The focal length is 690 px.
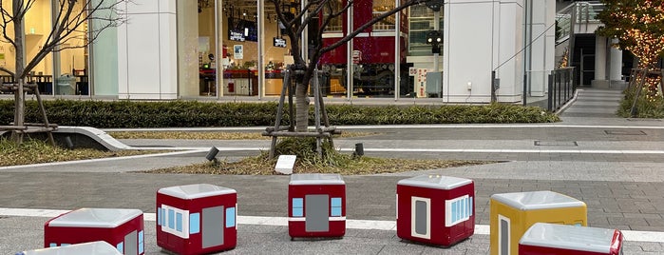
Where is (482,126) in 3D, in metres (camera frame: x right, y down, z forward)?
(4.21, -0.04, 19.36)

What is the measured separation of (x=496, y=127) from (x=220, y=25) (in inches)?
464

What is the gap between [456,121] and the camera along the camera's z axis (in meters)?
20.5

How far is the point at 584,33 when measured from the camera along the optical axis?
52562mm

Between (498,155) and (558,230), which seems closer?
(558,230)

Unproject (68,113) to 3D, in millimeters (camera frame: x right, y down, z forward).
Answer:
(-8497, -445, 22312)

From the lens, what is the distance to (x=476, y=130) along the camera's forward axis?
18.2 metres

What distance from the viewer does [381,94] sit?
24.4 metres

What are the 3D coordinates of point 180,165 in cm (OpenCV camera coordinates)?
(-274, 68, 1255)

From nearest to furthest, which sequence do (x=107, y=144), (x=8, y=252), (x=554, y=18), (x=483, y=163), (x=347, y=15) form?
(x=8, y=252)
(x=483, y=163)
(x=107, y=144)
(x=347, y=15)
(x=554, y=18)

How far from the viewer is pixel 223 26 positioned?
25.9 meters

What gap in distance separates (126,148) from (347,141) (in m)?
5.06

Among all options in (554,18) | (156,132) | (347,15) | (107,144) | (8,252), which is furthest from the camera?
(554,18)

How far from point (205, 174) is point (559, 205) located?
7293 millimetres

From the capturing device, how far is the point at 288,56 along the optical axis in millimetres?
25438

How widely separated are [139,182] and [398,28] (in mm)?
15021

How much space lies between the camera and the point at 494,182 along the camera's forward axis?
1008cm

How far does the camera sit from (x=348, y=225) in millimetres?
7344

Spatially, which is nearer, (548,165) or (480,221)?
(480,221)

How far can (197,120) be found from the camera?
21.9 m

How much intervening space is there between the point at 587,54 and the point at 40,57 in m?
58.5

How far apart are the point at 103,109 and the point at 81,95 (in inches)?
216

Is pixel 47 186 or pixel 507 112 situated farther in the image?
pixel 507 112
